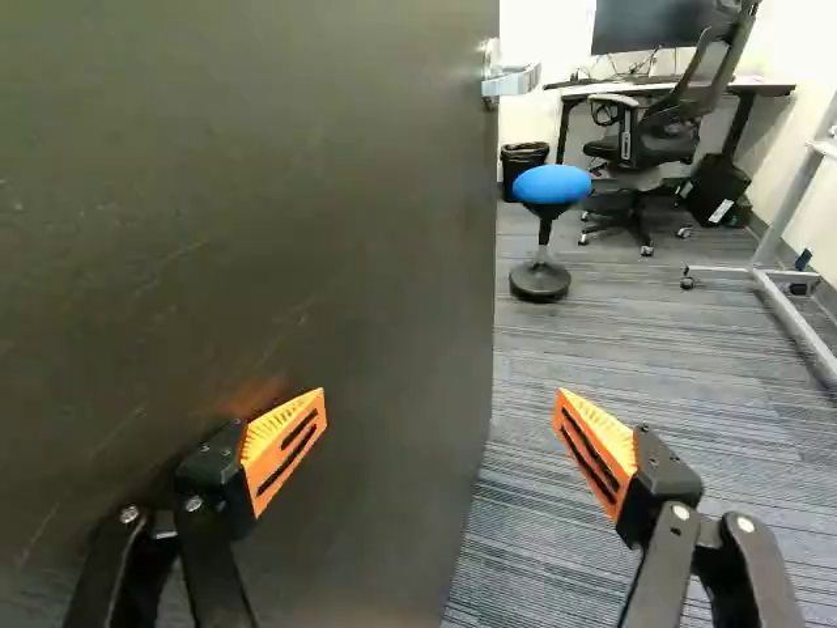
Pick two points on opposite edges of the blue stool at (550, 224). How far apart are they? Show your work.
Actual size ≈ 60.2 cm
Endpoints: (547, 299), (553, 165)
Apparent size = sqrt((553 - 547)^2 + (299 - 165)^2) = 134 px
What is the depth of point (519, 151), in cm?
244.0
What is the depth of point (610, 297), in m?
1.573
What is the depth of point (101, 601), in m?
0.075
